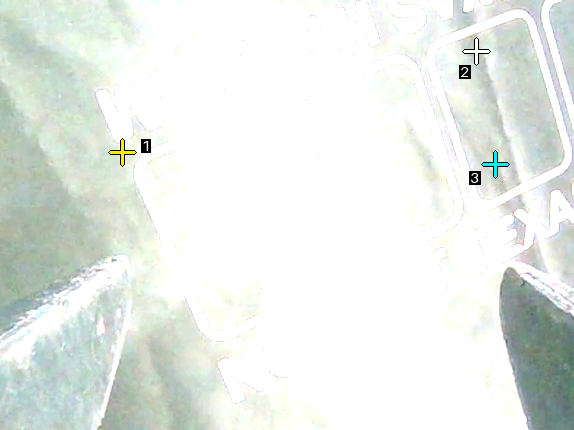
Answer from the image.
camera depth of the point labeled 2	32.6 cm
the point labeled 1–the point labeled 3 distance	19.4 cm
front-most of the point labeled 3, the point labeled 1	the point labeled 1
